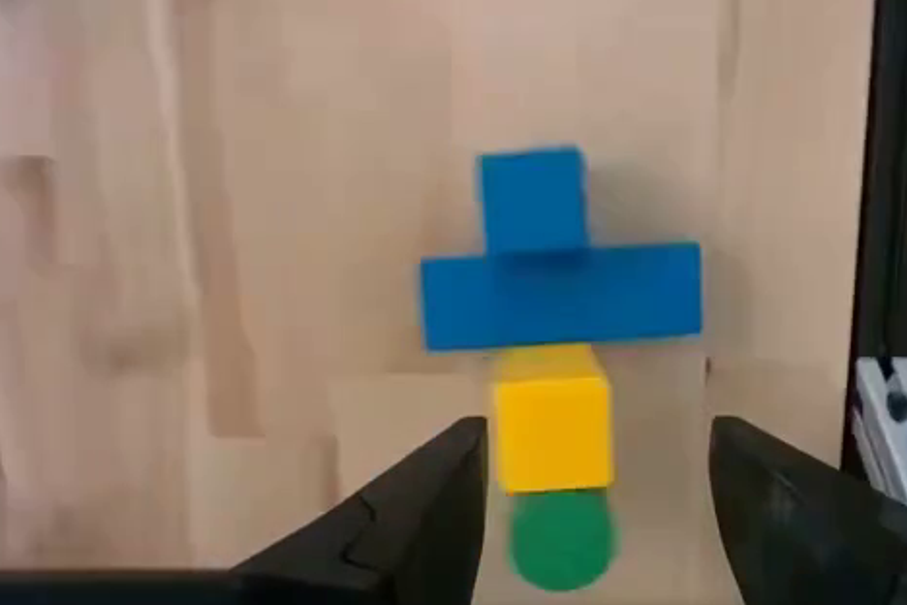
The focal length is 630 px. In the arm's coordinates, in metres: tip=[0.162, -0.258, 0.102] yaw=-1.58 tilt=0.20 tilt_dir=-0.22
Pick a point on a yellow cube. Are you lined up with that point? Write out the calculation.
Yellow cube: at (553, 429)
Spot straight below the gripper: (584, 391)
Offset right in the picture ≈ -0.008 m
Offset up in the picture ≈ -0.009 m
Picture right, in the arm's axes = (cos(yaw), sin(yaw)) = (cos(-1.58), sin(-1.58)) = (-0.009, -1.000)
Picture up, in the arm's axes = (-sin(yaw), cos(yaw)) = (1.000, -0.009)
Move = offset right × picture right + offset up × picture up = -0.008 × (-0.009, -1.000) + (-0.009) × (1.000, -0.009) = (-0.009, 0.008) m
Target = tip + move = (0.162, -0.258) + (-0.009, 0.008) = (0.153, -0.250) m
Length of the move = √((-0.009)² + 0.008²) = 0.012 m
Lined up (within 0.02 m)? 0.012 < 0.02, so yes
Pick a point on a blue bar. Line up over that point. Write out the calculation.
Blue bar: at (561, 293)
Spot straight below the gripper: (584, 391)
Offset right in the picture ≈ -0.003 m
Offset up in the picture ≈ 0.020 m
Picture right, in the arm's axes = (cos(yaw), sin(yaw)) = (cos(-1.58), sin(-1.58)) = (-0.009, -1.000)
Picture up, in the arm's axes = (-sin(yaw), cos(yaw)) = (1.000, -0.009)
Move = offset right × picture right + offset up × picture up = -0.003 × (-0.009, -1.000) + 0.020 × (1.000, -0.009) = (0.020, 0.003) m
Target = tip + move = (0.162, -0.258) + (0.020, 0.003) = (0.182, -0.255) m
Length of the move = √(0.020² + 0.003²) = 0.02022 m
Lined up before the move (within 0.02 m)? 0.02022 ≥ 0.02, so no
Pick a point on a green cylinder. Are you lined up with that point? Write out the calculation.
Green cylinder: at (561, 540)
Spot straight below the gripper: (584, 391)
Offset right in the picture ≈ -0.006 m
Offset up in the picture ≈ -0.040 m
Picture right, in the arm's axes = (cos(yaw), sin(yaw)) = (cos(-1.58), sin(-1.58)) = (-0.009, -1.000)
Picture up, in the arm's axes = (-sin(yaw), cos(yaw)) = (1.000, -0.009)
Move = offset right × picture right + offset up × picture up = -0.006 × (-0.009, -1.000) + (-0.040) × (1.000, -0.009) = (-0.040, 0.006) m
Target = tip + move = (0.162, -0.258) + (-0.040, 0.006) = (0.122, -0.252) m
Length of the move = √((-0.040)² + 0.006²) = 0.040 m
Lined up (within 0.02 m)? 0.040 ≥ 0.02, so no
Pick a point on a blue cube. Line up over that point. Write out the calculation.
Blue cube: at (530, 194)
Spot straight below the gripper: (584, 391)
Offset right in the picture ≈ -0.012 m
Offset up in the picture ≈ 0.050 m
Picture right, in the arm's axes = (cos(yaw), sin(yaw)) = (cos(-1.58), sin(-1.58)) = (-0.009, -1.000)
Picture up, in the arm's axes = (-sin(yaw), cos(yaw)) = (1.000, -0.009)
Move = offset right × picture right + offset up × picture up = -0.012 × (-0.009, -1.000) + 0.050 × (1.000, -0.009) = (0.050, 0.012) m
Target = tip + move = (0.162, -0.258) + (0.050, 0.012) = (0.212, -0.246) m
Length of the move = √(0.050² + 0.012²) = 0.051 m
Lined up before the move (within 0.02 m)? 0.051 ≥ 0.02, so no
